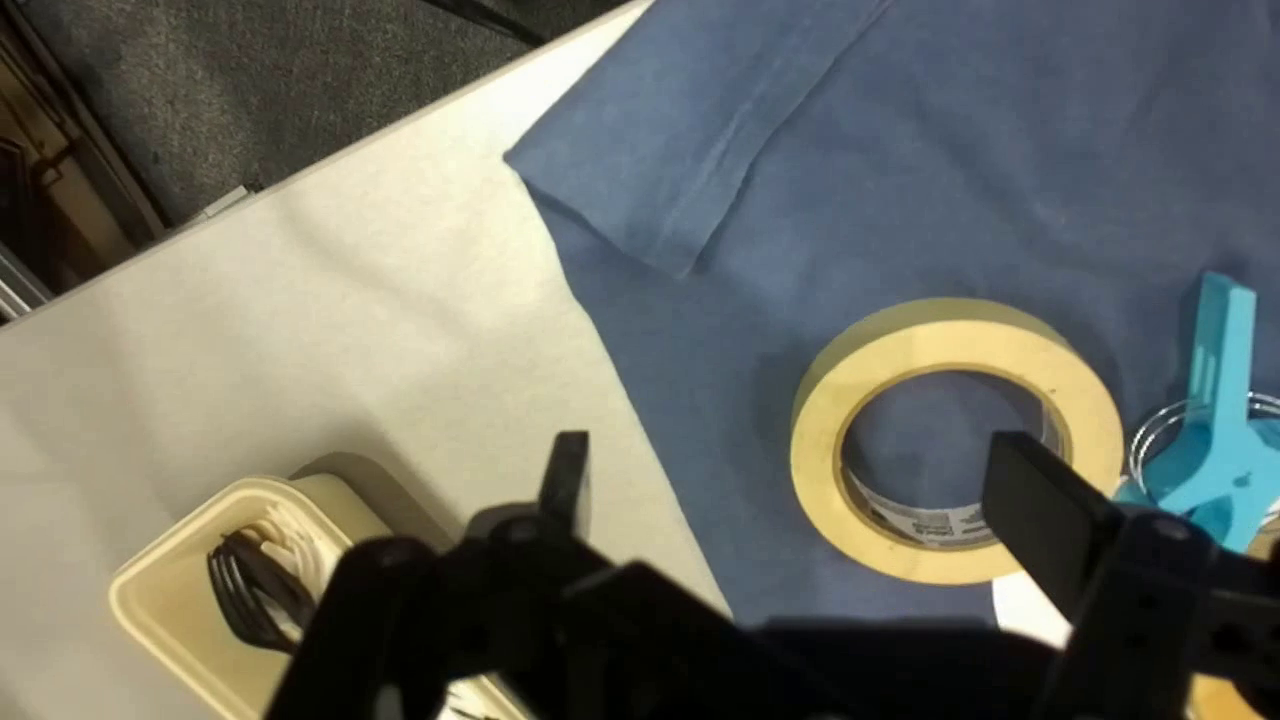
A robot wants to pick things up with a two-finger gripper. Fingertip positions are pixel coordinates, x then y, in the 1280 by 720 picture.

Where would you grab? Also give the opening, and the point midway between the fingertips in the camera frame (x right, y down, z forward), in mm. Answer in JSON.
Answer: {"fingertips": [[768, 473], [870, 449]], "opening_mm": 42, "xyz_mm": [72, 42, 300]}

